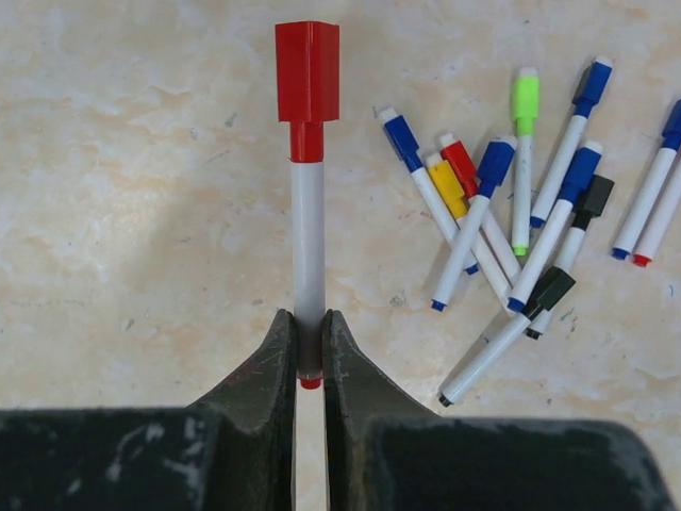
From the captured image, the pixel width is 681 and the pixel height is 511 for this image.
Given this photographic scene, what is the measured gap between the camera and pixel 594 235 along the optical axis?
0.285 meters

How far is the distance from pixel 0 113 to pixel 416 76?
0.272 meters

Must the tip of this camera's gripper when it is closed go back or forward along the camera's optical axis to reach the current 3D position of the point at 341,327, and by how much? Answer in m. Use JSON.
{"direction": "back", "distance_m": 0.024}

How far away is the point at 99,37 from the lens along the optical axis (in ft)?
0.967

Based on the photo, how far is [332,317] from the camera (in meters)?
0.132

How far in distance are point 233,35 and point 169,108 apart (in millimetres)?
62

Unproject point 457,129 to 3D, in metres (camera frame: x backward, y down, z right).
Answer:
(-0.289, -0.079, 0.072)

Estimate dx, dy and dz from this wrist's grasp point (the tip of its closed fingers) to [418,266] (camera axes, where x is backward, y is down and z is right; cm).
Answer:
(-13.7, -1.5, 5.6)

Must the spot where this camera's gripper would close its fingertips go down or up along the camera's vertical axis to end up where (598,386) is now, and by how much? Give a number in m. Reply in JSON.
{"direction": "down", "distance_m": 0.058}

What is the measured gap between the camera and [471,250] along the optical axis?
10.94 inches

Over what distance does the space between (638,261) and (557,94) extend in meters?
0.113

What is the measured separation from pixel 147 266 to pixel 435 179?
18.7cm

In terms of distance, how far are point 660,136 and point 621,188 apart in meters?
0.040

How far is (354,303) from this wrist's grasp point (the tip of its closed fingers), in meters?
0.138

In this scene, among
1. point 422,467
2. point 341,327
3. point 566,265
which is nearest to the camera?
point 422,467

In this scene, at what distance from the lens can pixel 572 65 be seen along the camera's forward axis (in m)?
0.290

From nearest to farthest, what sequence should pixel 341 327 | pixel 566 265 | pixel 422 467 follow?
pixel 422 467, pixel 341 327, pixel 566 265

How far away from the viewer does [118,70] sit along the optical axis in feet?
0.963

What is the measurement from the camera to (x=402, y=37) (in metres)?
0.292

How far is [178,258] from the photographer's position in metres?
0.288

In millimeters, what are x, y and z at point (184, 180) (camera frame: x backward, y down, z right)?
(-290, -48, -100)

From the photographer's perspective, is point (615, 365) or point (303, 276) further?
point (615, 365)

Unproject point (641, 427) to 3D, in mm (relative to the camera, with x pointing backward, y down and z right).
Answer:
(-280, 104, 182)

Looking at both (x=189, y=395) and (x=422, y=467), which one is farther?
(x=189, y=395)

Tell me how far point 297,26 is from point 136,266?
0.222 metres

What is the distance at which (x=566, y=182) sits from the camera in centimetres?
27.8

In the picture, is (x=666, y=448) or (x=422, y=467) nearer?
(x=422, y=467)
